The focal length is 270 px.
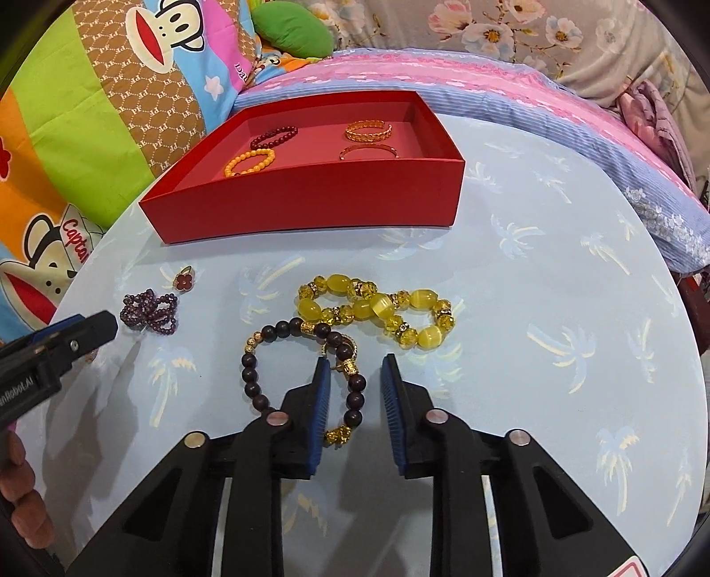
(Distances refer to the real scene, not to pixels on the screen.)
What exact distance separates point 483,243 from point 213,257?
0.627 ft

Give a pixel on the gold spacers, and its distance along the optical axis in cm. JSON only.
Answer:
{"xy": [337, 435], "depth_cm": 10.7}

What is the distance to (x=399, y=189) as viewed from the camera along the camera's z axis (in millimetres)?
153

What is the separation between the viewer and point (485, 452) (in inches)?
2.57

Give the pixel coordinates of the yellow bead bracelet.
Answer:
[377, 309]

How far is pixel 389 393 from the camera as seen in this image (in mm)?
101

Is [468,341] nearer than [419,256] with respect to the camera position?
Yes

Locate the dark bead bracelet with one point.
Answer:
(306,377)

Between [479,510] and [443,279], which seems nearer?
[479,510]

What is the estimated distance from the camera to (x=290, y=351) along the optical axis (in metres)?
0.136

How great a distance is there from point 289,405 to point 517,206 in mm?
218

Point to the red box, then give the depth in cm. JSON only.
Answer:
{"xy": [311, 200], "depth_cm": 16.3}

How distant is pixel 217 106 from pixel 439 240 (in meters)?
0.504

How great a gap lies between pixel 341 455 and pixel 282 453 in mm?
46

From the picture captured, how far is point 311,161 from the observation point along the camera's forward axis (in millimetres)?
253

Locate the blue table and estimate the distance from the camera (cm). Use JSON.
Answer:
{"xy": [555, 266], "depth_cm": 15.1}

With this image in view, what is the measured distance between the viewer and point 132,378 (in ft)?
0.422

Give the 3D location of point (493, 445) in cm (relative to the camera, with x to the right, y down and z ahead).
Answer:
(4.2, 4.5, 6.8)

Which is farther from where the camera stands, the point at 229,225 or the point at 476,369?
the point at 229,225

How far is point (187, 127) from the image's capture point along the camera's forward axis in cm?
32.7

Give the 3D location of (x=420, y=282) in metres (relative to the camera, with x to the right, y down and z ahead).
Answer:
(0.037, -0.009, 0.153)

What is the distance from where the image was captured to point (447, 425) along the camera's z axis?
71mm
